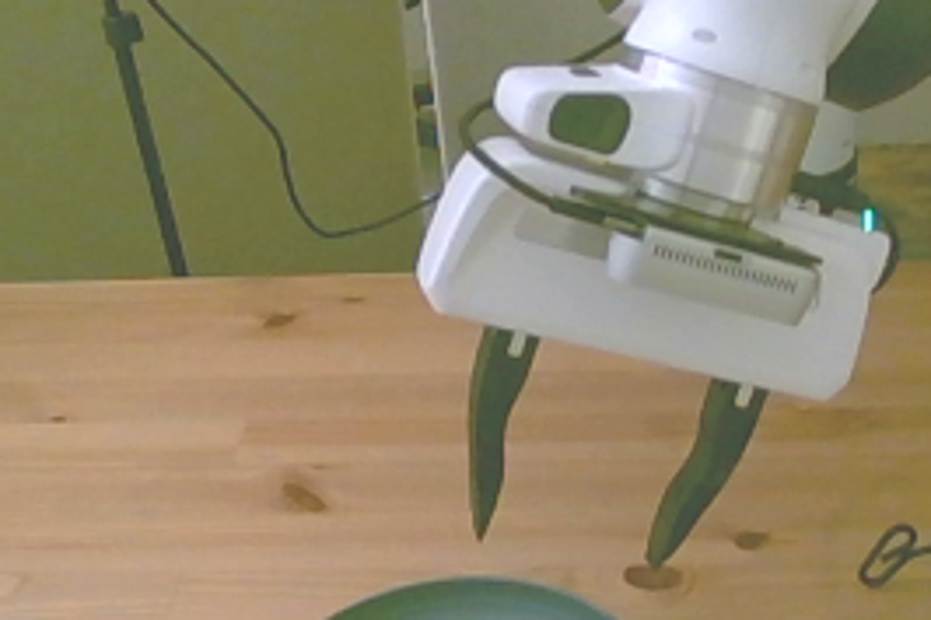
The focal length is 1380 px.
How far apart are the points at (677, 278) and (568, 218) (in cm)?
5.5
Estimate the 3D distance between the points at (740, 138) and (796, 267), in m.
0.08
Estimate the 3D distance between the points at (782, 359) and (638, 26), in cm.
15.8
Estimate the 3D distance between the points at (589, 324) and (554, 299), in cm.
1.9
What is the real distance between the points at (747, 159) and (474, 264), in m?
0.12
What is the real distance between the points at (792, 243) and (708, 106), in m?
0.08
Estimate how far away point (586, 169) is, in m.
0.55
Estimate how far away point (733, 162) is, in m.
0.55
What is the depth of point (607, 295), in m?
0.58
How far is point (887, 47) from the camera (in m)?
0.63
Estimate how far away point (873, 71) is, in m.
0.64
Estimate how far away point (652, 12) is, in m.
0.55
